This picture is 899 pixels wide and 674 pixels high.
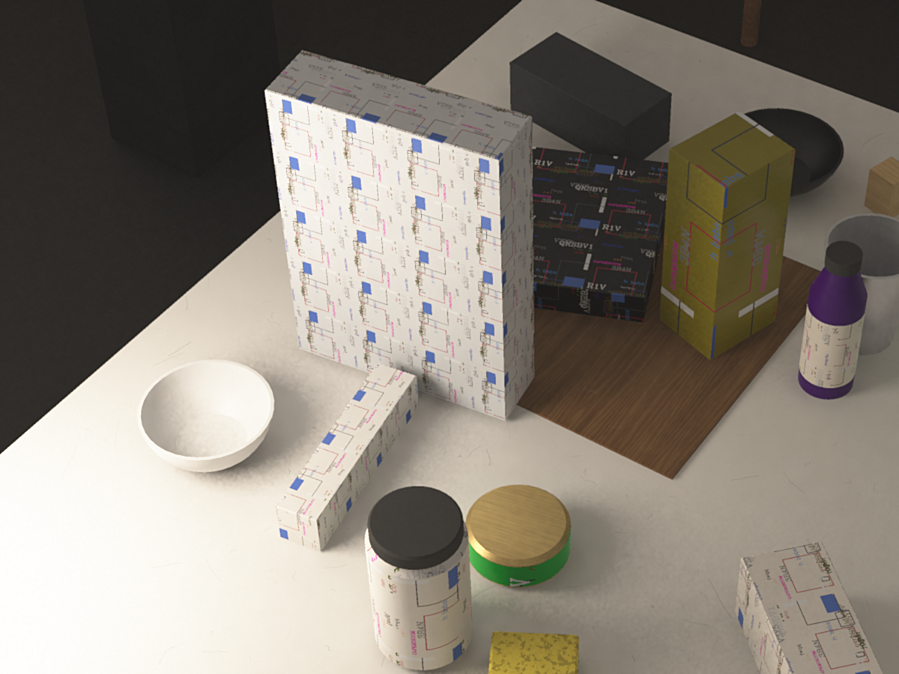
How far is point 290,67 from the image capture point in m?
1.519

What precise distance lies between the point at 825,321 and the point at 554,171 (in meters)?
0.354

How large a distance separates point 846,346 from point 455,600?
0.426m

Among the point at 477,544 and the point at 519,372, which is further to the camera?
the point at 519,372

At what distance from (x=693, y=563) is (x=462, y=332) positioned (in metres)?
0.270

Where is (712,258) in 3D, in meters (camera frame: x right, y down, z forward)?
(0.223, -0.066, 1.597)

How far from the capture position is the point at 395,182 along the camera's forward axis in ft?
4.917

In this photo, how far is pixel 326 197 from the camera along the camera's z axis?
1.550m

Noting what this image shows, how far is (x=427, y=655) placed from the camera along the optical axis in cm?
143.7

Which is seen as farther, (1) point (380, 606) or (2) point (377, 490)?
(2) point (377, 490)

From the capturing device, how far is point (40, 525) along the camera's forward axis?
1.575m

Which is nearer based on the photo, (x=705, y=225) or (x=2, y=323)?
(x=705, y=225)

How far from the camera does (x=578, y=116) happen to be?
1867 mm

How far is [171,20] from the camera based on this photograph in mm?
2815

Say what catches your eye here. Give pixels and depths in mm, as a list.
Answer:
- jar (419, 577): 1370 mm
- can (518, 535): 1503 mm

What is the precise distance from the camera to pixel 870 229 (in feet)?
5.453

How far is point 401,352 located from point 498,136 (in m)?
0.266

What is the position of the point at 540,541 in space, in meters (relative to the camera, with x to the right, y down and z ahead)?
(0.072, 0.162, 1.498)
